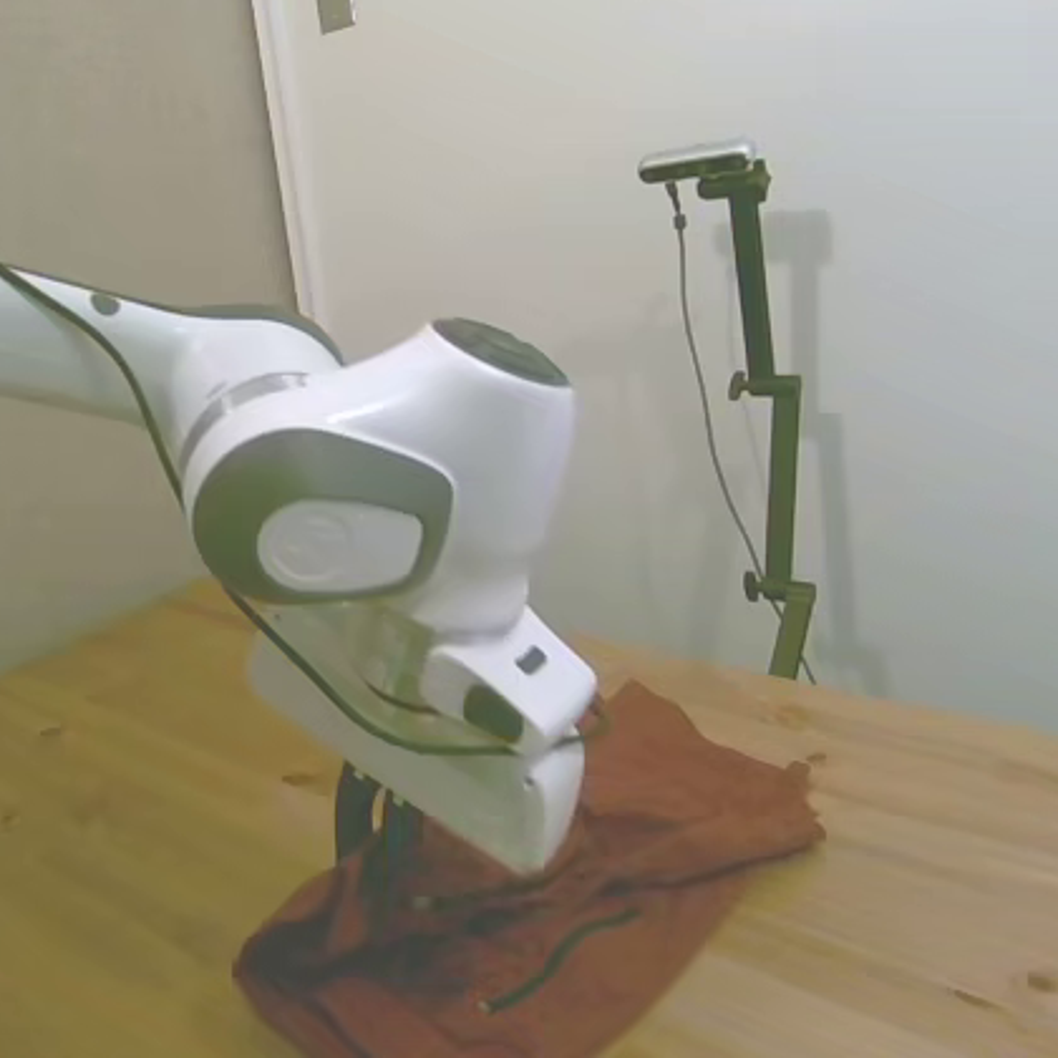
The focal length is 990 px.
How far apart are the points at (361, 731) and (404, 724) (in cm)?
2.9
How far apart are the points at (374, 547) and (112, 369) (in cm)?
16.5
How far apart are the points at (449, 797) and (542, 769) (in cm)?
6.7
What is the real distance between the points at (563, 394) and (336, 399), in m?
0.104
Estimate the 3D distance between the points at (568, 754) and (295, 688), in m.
0.159
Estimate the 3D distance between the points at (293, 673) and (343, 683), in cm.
3.3
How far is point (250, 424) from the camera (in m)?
0.408
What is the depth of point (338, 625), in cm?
53.2
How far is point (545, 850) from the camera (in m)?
0.484
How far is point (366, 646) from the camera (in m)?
0.488
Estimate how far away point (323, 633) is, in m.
0.536
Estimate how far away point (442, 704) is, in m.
0.476
